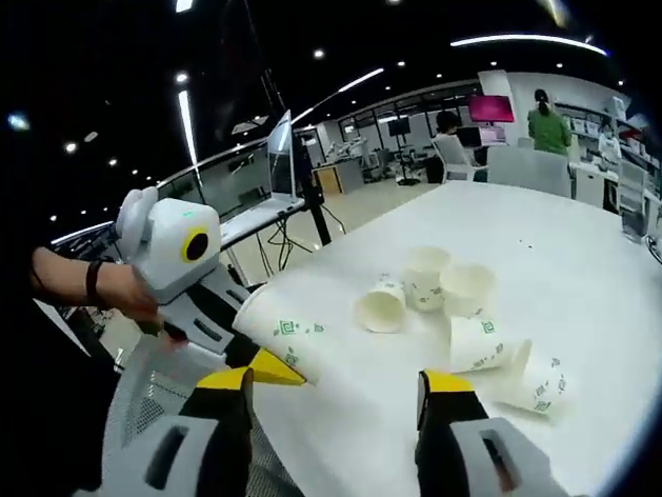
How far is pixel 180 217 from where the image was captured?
130 mm

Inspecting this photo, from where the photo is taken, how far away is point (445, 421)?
0.051 m

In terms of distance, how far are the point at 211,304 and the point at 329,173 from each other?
15.051 feet

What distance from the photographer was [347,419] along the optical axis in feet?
0.642

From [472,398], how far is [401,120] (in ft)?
13.739

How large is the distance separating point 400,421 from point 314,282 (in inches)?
13.81

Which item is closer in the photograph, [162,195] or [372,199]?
[372,199]

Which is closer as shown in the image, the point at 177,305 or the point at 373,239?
the point at 177,305

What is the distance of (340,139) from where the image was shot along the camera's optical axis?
5.197 metres

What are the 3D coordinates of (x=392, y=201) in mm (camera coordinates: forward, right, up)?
(3202, 914, 715)

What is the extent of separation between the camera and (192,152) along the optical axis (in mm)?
3856

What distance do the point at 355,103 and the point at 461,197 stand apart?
17.179 ft

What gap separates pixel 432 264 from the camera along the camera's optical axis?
28.5cm

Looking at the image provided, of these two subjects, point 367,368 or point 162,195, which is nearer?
point 367,368

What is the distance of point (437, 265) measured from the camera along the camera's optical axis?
28.0 centimetres

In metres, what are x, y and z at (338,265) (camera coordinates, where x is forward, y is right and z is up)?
(0.528, 0.018, -0.042)

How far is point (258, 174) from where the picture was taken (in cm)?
508.5

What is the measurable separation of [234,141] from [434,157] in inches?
173.25

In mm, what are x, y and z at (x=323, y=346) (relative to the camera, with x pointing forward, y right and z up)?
(172, -6, -82)

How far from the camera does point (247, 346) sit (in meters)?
0.154

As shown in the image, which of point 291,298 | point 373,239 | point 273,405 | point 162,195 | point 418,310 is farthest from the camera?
point 162,195

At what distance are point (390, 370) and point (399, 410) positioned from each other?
0.060 m

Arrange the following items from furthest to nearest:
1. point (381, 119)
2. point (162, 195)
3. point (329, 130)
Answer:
point (329, 130) > point (381, 119) > point (162, 195)
